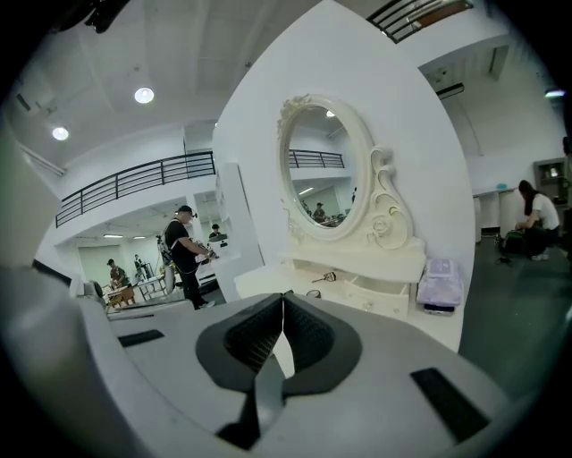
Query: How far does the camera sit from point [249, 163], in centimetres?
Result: Approximately 123.9 cm.
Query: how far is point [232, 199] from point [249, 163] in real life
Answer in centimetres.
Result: Just about 49.8 cm.
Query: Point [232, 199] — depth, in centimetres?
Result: Somewhere near 152.1 cm.
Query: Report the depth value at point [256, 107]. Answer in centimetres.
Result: Estimated at 87.0 cm.
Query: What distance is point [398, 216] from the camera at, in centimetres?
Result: 32.6 cm or so.
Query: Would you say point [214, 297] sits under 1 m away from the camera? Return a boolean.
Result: False
